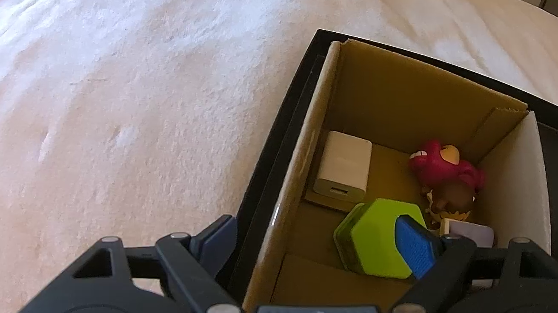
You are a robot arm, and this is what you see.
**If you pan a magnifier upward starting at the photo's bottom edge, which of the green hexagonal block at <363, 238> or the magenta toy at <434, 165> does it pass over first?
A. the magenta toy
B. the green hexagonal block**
B

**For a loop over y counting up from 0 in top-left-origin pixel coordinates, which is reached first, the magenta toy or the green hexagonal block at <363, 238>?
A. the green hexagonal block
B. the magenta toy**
B

